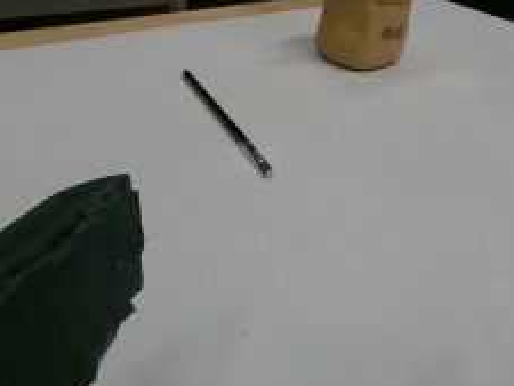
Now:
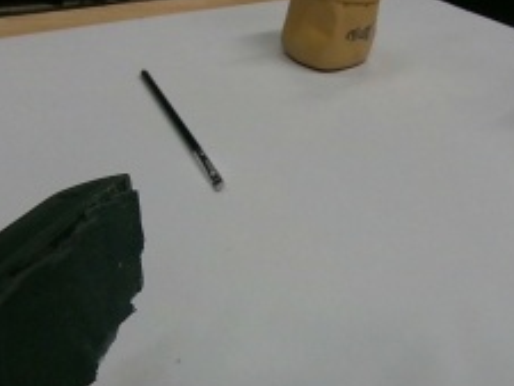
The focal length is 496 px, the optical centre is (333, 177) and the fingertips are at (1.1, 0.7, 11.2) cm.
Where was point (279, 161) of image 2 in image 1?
[323, 151]
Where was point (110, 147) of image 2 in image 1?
[157, 139]
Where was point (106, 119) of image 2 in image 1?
[152, 114]
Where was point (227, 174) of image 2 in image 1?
[275, 162]
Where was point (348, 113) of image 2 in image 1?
[385, 108]
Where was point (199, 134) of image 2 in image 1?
[244, 127]
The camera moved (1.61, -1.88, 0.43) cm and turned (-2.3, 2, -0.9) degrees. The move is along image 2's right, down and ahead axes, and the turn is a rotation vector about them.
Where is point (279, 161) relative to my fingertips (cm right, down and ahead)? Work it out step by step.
Match in image 1: (323, 151)
Lens distortion: small
Without the rotation = (323, 151) rotated by (2.3, -2, 0.9) degrees = (306, 131)
Parallax in y = 131 - 161 = -30 px
Pixels from centre = 131 - 177 = -46 px
Depth = (focal length * move down - pixels from centre * move ahead) / parallax = (496 * (-1.88) - (-46) * 0.43) / (-30) = (-932.48 - (-19.78)) / (-30) = -912.7 / (-30) = 30.4 cm
Right of the camera = (x - centre x) * depth / focal length = (279 - 333) * 30.4 / 496 = -3.3 cm
Down from the camera = (y - centre y) * depth / focal length = (161 - 177) * 30.4 / 496 = -1.0 cm
From the fingertips = (right, down, depth) - fingertips = (-3.3, -1.0, 30.4) - (1.1, 0.7, 11.2) = (-4.4, -1.7, 19.2) cm
Would the fingertips close on that exact spot? no
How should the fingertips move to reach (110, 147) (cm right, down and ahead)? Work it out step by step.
Match in image 1: (157, 139)
Lens distortion: small
Without the rotation = (157, 139) rotated by (2.3, -2, 0.9) degrees = (137, 115)
Parallax in y = 115 - 147 = -32 px
Pixels from centre = 115 - 177 = -62 px
Depth = (focal length * move down - pixels from centre * move ahead) / parallax = (496 * (-1.88) - (-62) * 0.43) / (-32) = (-932.48 - (-26.66)) / (-32) = -905.82 / (-32) = 28.3 cm
Right of the camera = (x - centre x) * depth / focal length = (110 - 333) * 28.3 / 496 = -12.7 cm
Down from the camera = (y - centre y) * depth / focal length = (147 - 177) * 28.3 / 496 = -1.7 cm
From the fingertips = (right, down, depth) - fingertips = (-12.7, -1.7, 28.3) - (1.1, 0.7, 11.2) = (-13.8, -2.4, 17.1) cm
Would the fingertips close on that exact spot? no
